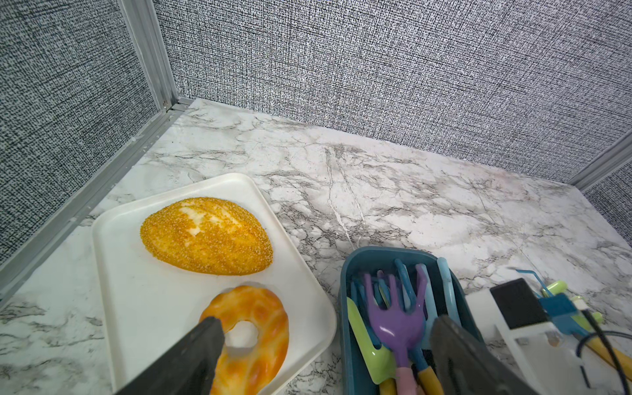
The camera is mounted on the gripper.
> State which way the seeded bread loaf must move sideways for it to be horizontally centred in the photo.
Right.
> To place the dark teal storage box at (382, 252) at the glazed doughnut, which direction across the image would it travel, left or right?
Left.
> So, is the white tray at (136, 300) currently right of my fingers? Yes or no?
No.
